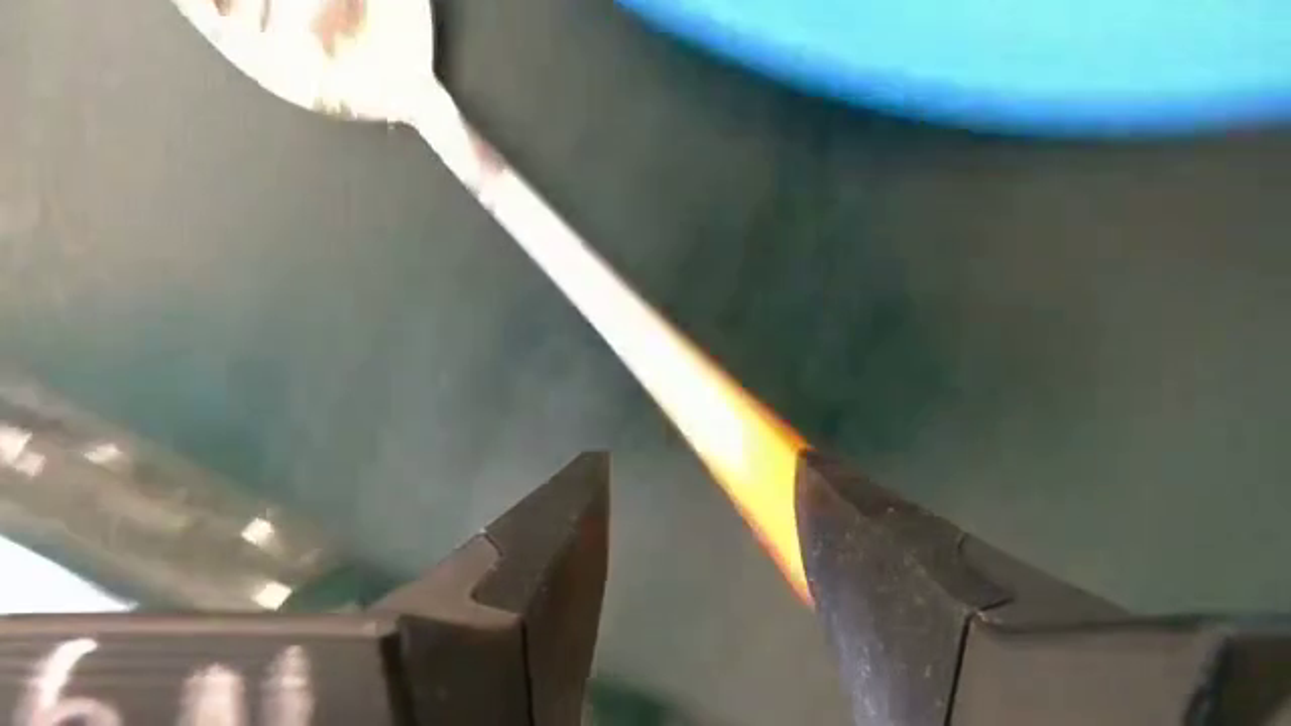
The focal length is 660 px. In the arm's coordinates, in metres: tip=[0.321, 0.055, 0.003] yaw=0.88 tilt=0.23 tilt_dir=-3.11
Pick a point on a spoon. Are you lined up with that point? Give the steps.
Spoon: at (585, 293)
Spot straight below the gripper: (713, 471)
Error right in the image ≈ -0.023 m
Error up in the image ≈ 0.031 m
Image right, in the arm's axes = (cos(yaw), sin(yaw)) = (cos(0.88), sin(0.88)) = (0.637, 0.771)
Image up, in the arm's axes = (-sin(yaw), cos(yaw)) = (-0.771, 0.637)
Move = error right × image right + error up × image up = -0.023 × (0.637, 0.771) + 0.031 × (-0.771, 0.637) = (-0.039, 0.002) m
New position = tip + move = (0.321, 0.055) + (-0.039, 0.002) = (0.282, 0.057) m
Distance to move = √((-0.039)² + 0.002²) = 0.039 m
Lined up (within 0.02 m)? 0.039 ≥ 0.02, so no
